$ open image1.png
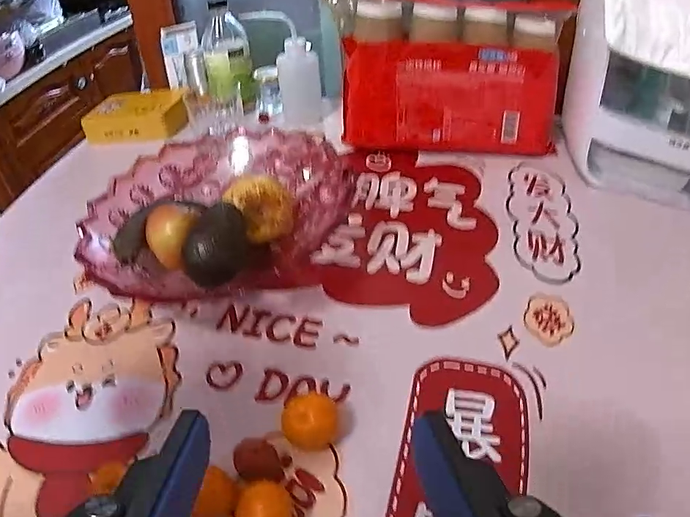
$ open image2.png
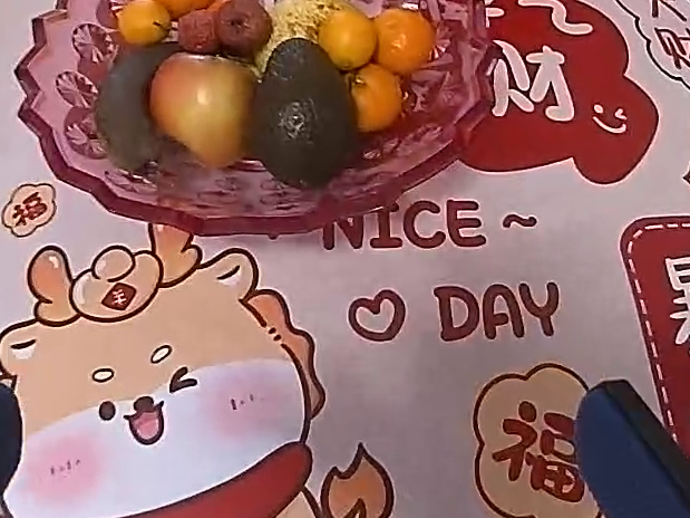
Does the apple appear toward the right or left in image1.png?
Left
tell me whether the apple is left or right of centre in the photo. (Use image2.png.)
Left
